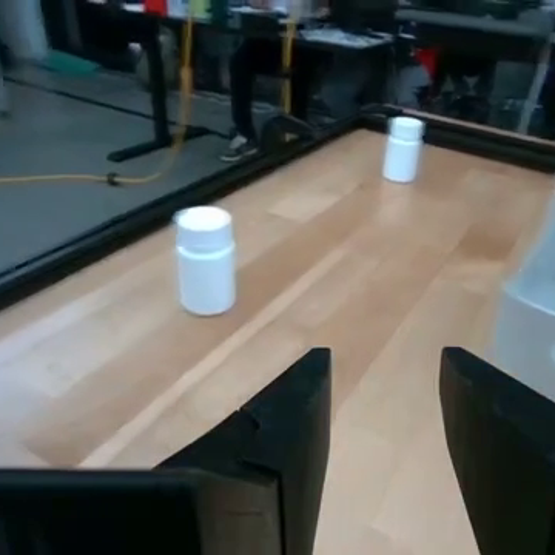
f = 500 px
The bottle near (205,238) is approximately 39 millimetres in width.
